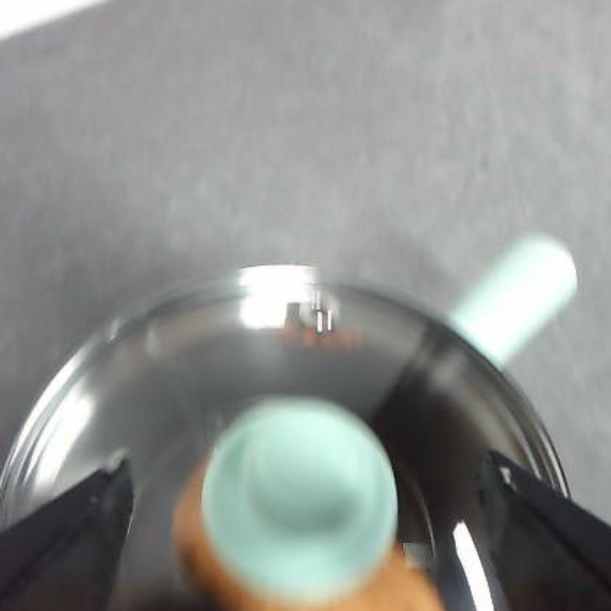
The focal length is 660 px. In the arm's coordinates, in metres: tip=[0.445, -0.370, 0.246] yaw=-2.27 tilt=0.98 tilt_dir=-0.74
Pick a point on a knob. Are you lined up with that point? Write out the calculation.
Knob: at (299, 497)
Going straight down, the gripper lands at: (305, 518)
Offset right in the image ≈ -0.002 m
Offset up in the image ≈ 0.004 m
Image right, in the arm's axes = (cos(yaw), sin(yaw)) = (cos(-2.27), sin(-2.27)) = (-0.644, -0.765)
Image up, in the arm's axes = (-sin(yaw), cos(yaw)) = (0.765, -0.644)
Move = offset right × image right + offset up × image up = -0.002 × (-0.644, -0.765) + 0.004 × (0.765, -0.644) = (0.004, -0.001) m
Goal = tip + move = (0.445, -0.370) + (0.004, -0.001) = (0.449, -0.371) m
Length of the move = √(0.004² + (-0.001)²) = 0.004 m
Lined up (within 0.02 m)? 0.004 < 0.02, so yes
